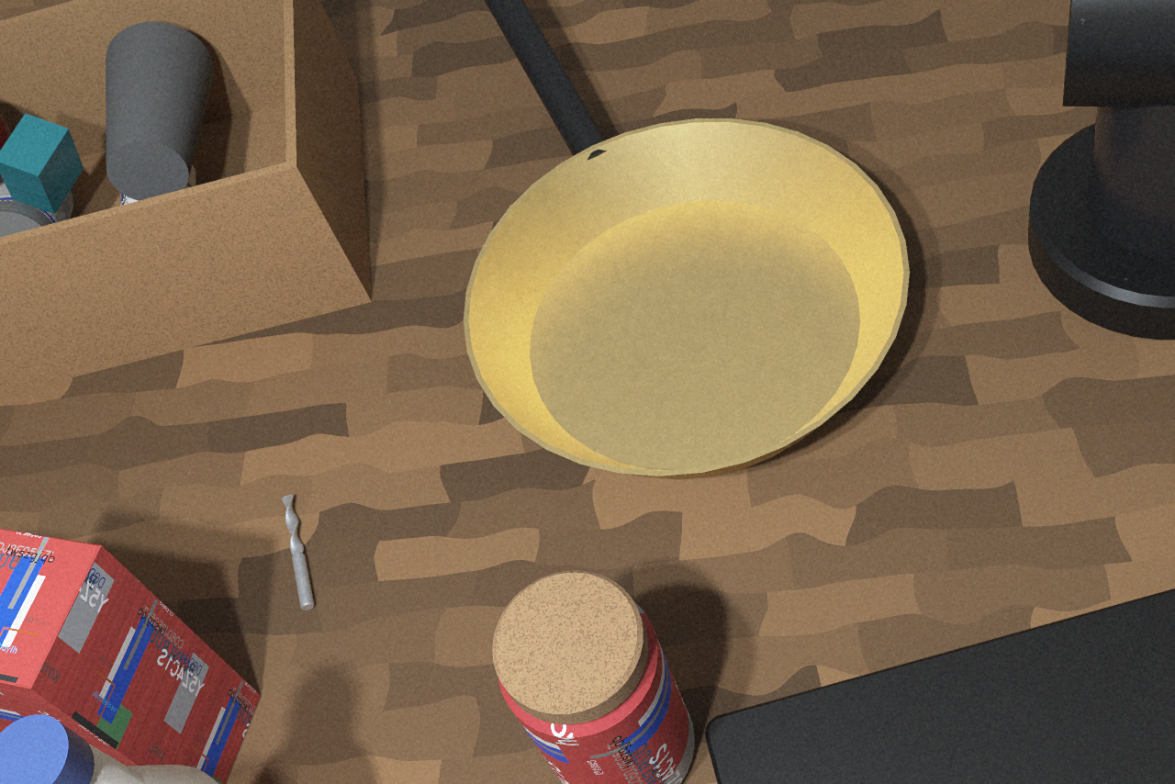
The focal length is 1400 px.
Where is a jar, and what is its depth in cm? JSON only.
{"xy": [592, 683], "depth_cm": 54.1}
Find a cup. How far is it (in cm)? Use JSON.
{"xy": [154, 107], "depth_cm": 83.3}
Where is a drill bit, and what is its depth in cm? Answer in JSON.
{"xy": [298, 556], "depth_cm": 74.6}
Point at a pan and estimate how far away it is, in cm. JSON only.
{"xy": [680, 287], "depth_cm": 79.7}
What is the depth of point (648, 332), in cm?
78.4
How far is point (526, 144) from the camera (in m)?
0.893
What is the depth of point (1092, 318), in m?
0.722
